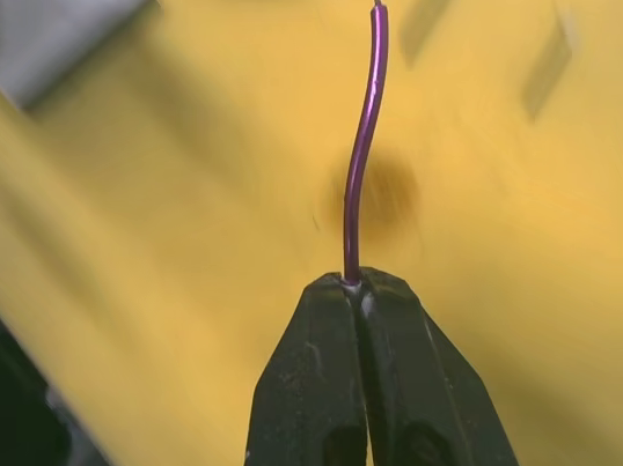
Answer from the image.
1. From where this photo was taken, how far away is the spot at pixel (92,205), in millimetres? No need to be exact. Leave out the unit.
206
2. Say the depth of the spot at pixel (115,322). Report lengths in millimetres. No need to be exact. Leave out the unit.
194
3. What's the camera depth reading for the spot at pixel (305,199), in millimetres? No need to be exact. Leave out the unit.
194
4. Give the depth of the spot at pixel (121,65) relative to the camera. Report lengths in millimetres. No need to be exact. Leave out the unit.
220
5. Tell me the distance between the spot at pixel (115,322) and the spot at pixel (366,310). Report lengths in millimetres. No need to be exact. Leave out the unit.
149
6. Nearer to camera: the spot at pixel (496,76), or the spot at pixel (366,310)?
spot at pixel (366,310)
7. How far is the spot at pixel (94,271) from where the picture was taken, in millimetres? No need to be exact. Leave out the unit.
200
